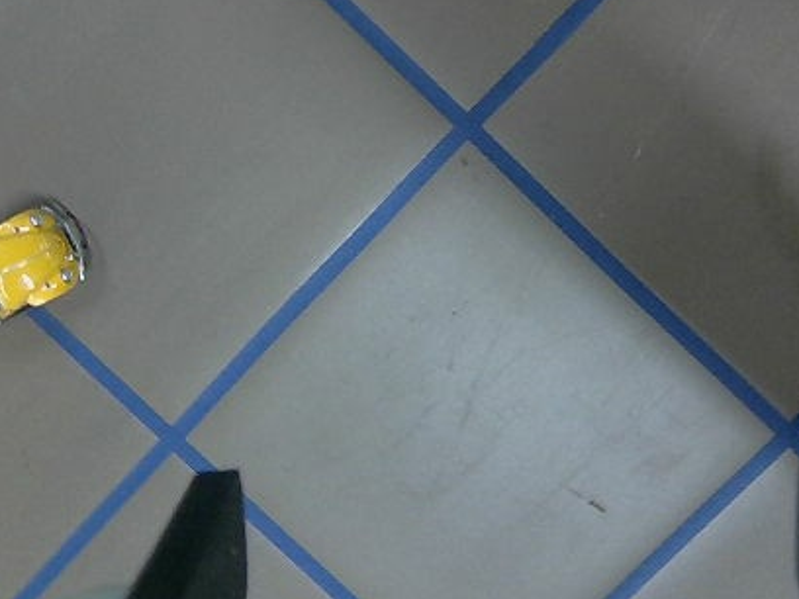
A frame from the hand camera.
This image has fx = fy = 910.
Along the gripper's forward direction, how far do the fingertips have left to the yellow beetle car at (34,259)? No need to be exact. -> about 12in
The yellow beetle car at (34,259) sits on which side of the fingers, left or right? -> left
